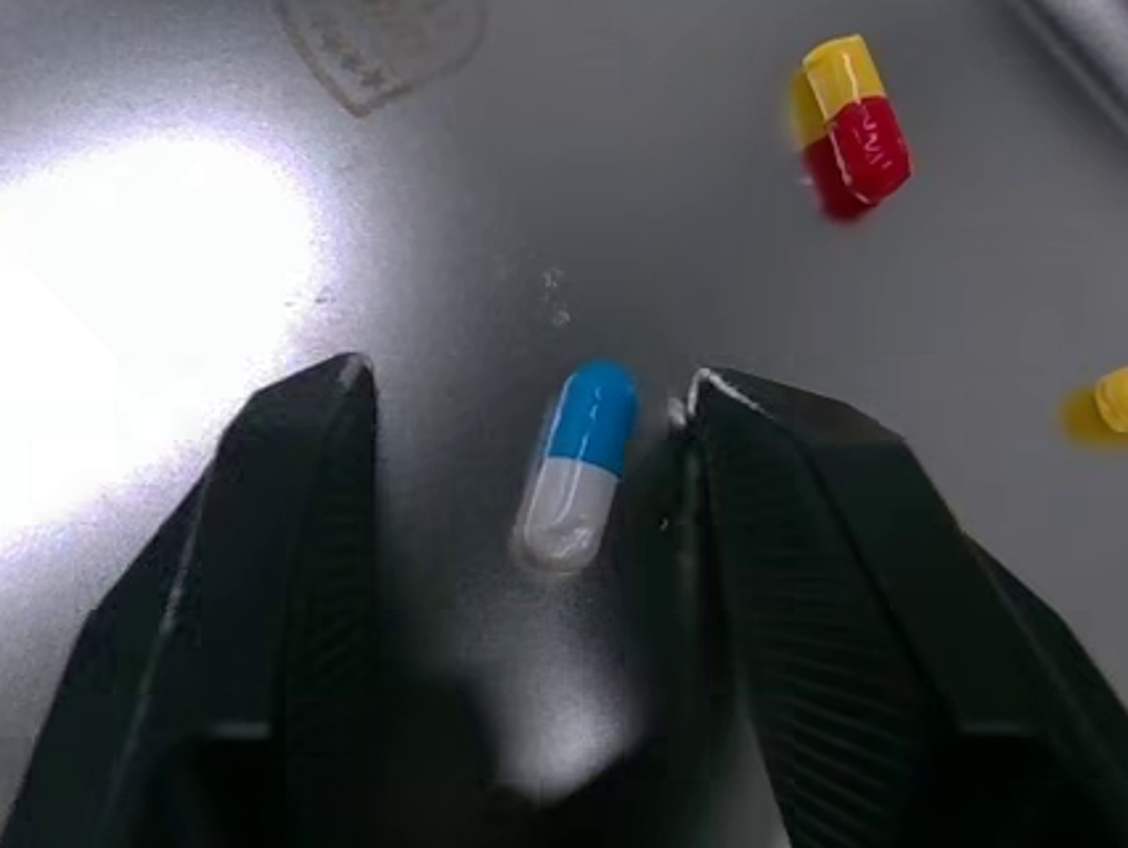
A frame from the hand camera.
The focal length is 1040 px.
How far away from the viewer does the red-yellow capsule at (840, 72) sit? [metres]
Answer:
roughly 0.116 metres
